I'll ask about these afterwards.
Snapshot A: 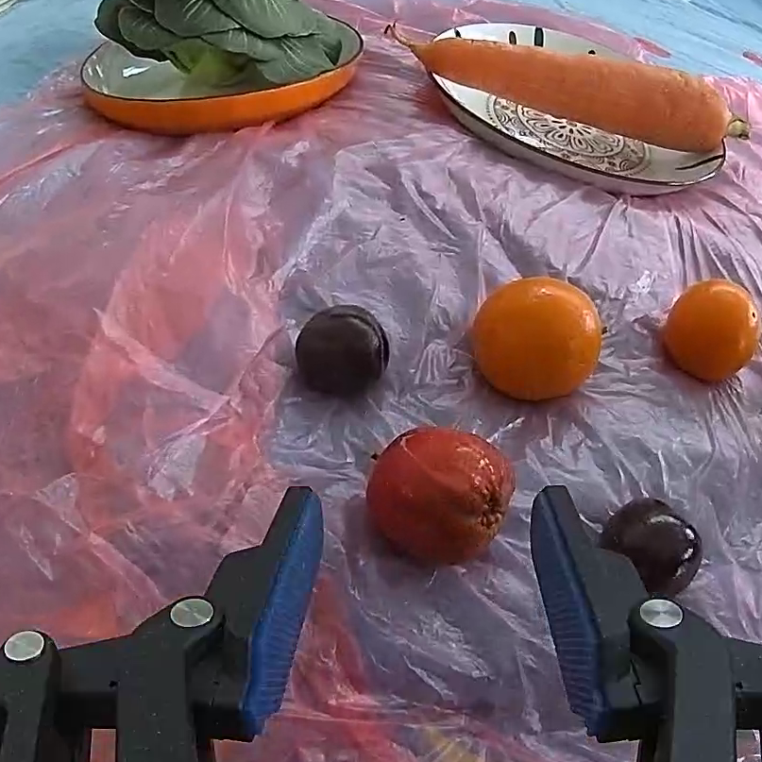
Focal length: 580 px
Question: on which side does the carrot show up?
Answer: right

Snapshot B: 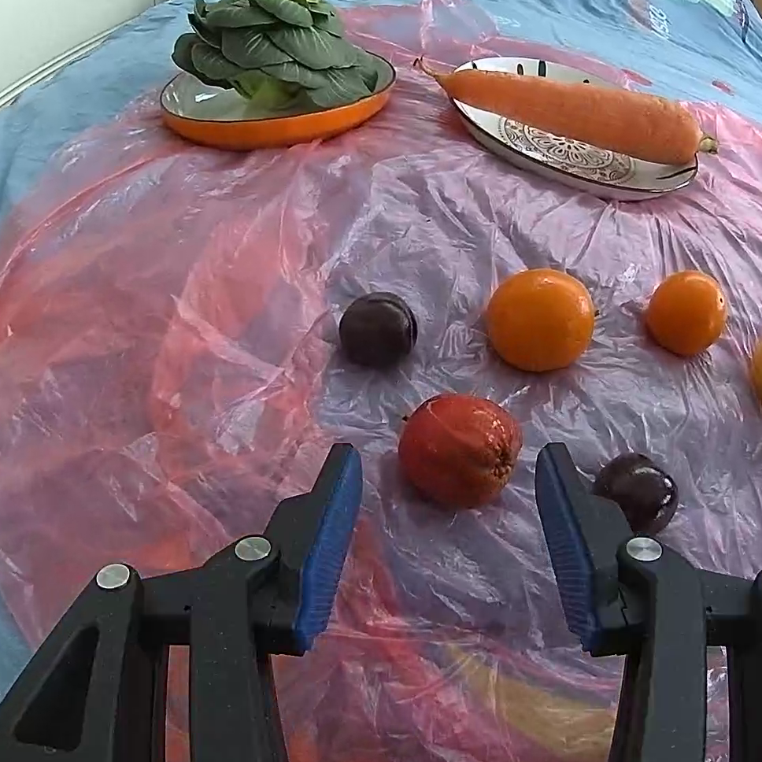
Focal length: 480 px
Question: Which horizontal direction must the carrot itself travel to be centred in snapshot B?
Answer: left

